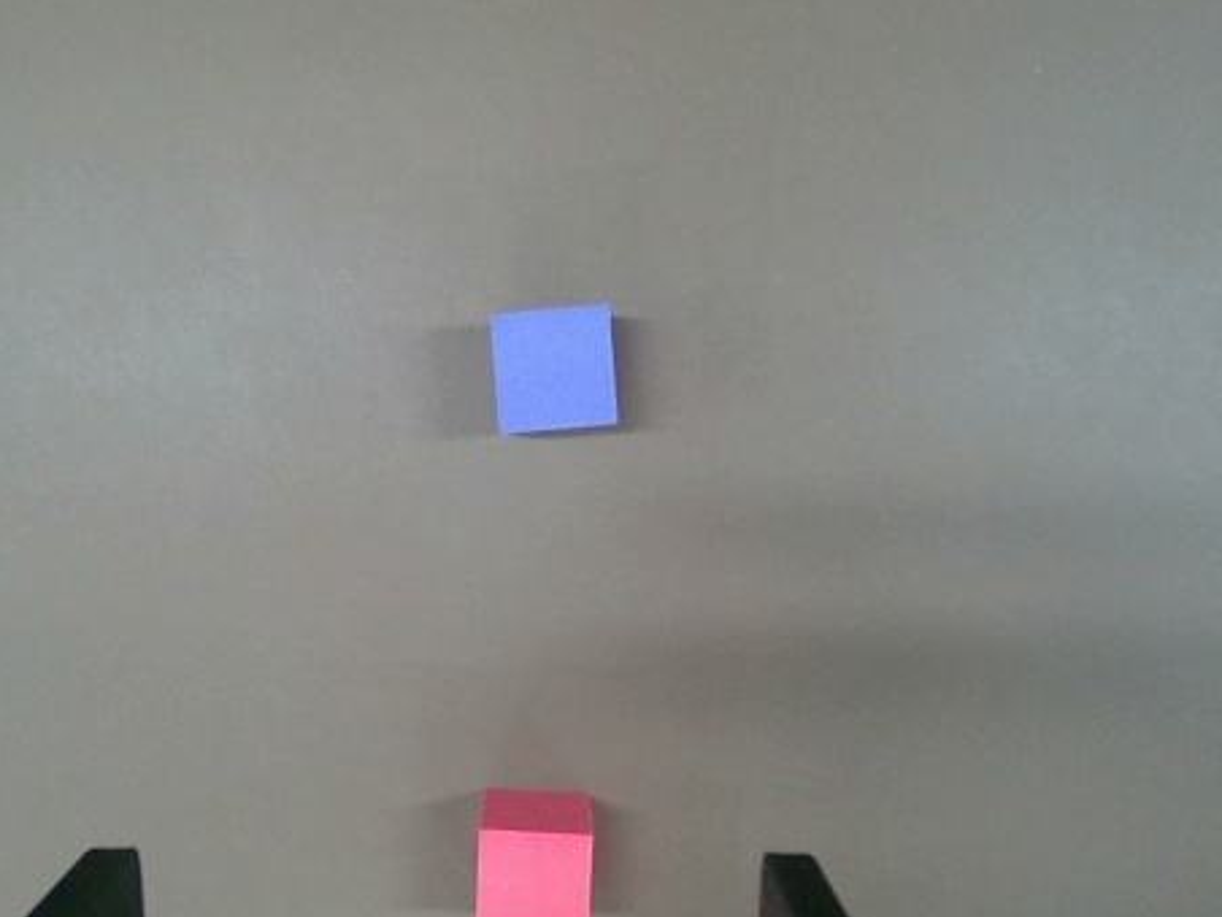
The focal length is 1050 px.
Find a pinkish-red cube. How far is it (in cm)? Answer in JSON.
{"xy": [536, 864], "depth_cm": 55.7}
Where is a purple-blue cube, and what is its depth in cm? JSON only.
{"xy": [558, 371], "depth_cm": 53.0}
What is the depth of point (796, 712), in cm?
60.3
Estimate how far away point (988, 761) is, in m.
0.60
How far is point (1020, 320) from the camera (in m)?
0.58
